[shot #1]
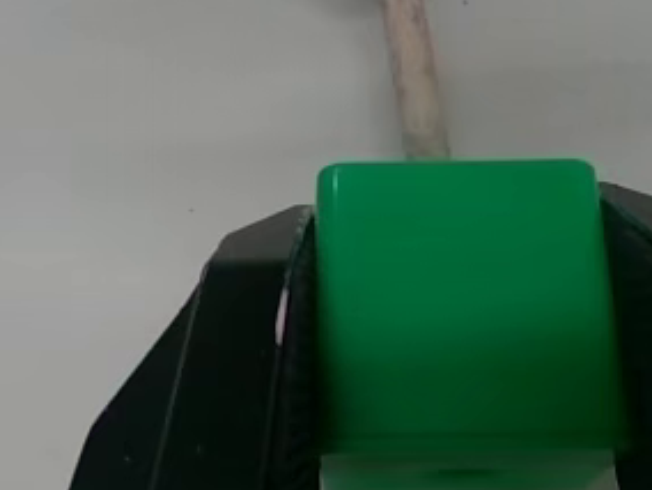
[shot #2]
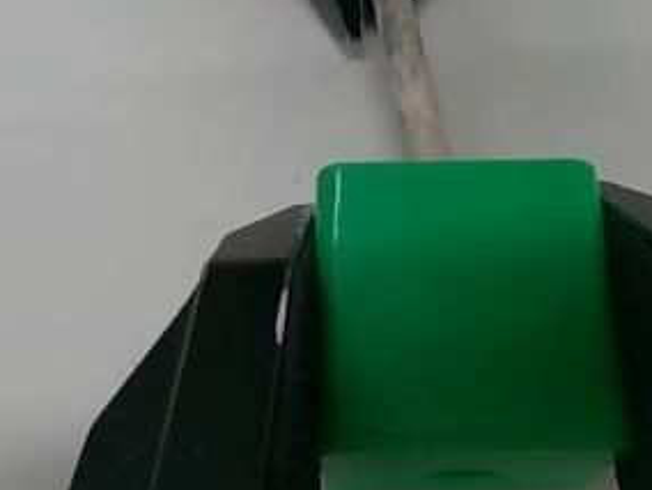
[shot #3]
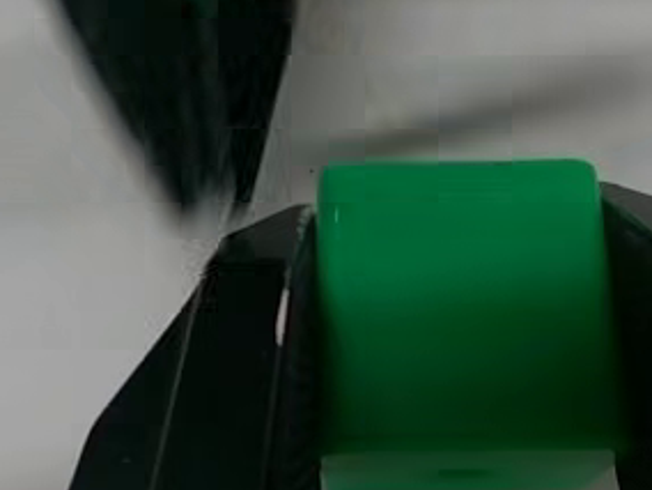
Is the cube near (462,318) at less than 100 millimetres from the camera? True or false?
true
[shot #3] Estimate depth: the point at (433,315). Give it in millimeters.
approximately 80 millimetres
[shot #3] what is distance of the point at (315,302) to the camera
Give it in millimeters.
approximately 82 millimetres
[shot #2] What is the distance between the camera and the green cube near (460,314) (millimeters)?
approximately 81 millimetres
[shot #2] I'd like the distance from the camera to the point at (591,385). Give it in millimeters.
approximately 78 millimetres
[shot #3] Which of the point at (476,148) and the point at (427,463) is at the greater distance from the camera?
the point at (476,148)
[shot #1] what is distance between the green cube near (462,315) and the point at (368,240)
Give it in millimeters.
approximately 11 millimetres
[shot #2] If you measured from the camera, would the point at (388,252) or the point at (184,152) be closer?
the point at (388,252)
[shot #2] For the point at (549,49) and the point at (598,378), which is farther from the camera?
the point at (549,49)
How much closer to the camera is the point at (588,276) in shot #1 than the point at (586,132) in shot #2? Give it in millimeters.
37 millimetres
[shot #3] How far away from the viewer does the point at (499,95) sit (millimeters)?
approximately 120 millimetres
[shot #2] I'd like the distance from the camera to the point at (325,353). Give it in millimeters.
approximately 81 millimetres
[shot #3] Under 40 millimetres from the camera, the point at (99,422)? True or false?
false
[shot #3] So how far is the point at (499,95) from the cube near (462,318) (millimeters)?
approximately 50 millimetres
